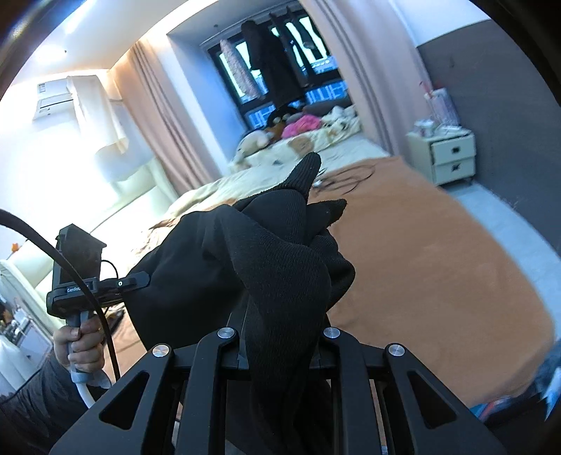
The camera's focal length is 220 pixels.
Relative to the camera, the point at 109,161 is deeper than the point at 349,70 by 18 centimetres.
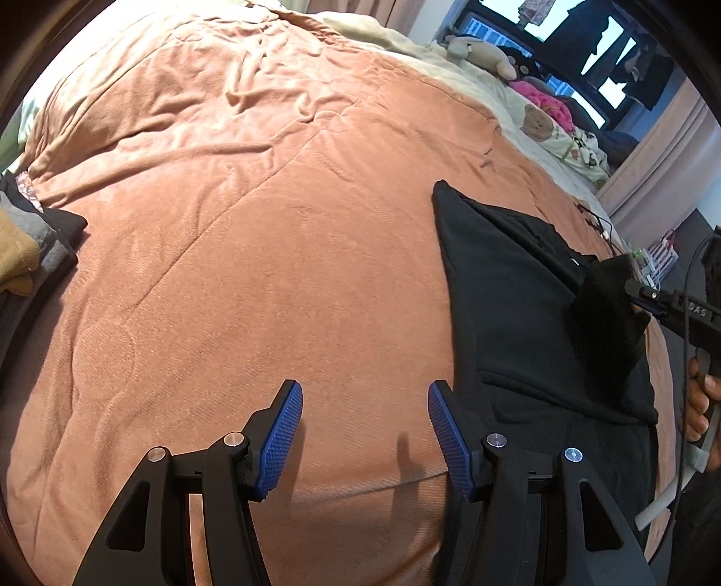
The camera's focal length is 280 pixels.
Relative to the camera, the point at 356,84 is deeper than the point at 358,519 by 30 centimetres.
